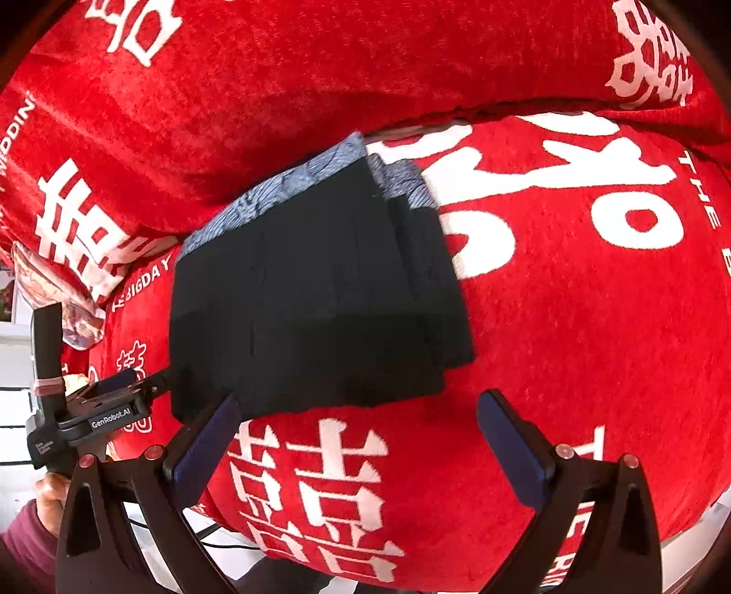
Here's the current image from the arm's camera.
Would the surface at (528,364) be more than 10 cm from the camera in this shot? Yes
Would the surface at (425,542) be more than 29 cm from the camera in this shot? No
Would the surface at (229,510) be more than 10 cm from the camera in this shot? Yes
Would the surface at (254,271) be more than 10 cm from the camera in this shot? Yes
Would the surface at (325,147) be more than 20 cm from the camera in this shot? Yes
